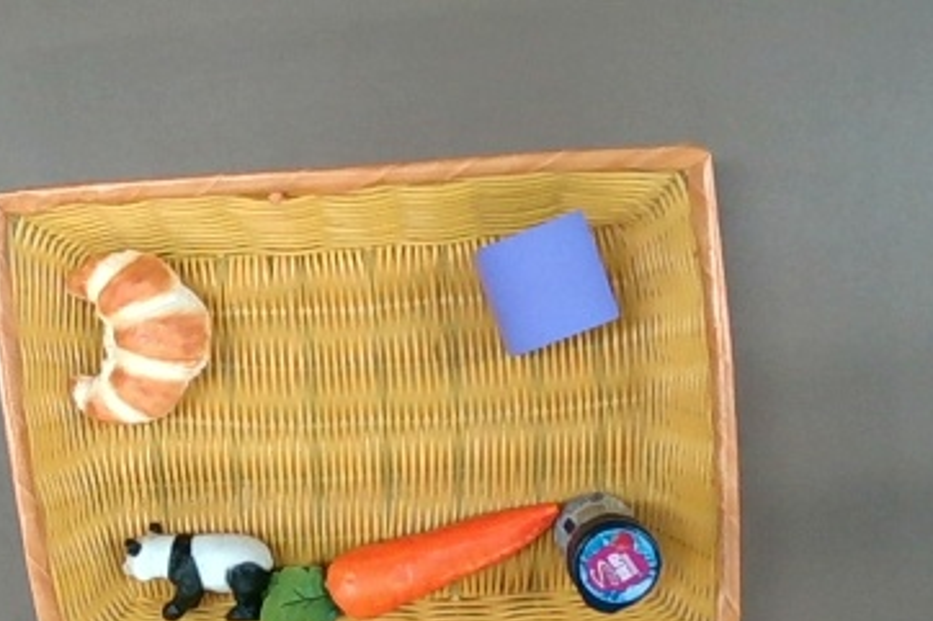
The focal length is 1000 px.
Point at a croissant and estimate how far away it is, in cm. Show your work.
Position in the image: (155, 323)
Endpoints: (136, 253), (144, 420)
Size in the image = √((144 − 136)² + (420 − 253)²) = 167 px
True size ≈ 9.5 cm
Distance = focal length × true size / size in the image = 1000 × 9.5 / 167 = 56.9 cm
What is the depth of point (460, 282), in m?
0.595
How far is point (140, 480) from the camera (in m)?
0.617
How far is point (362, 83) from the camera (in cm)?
58.4
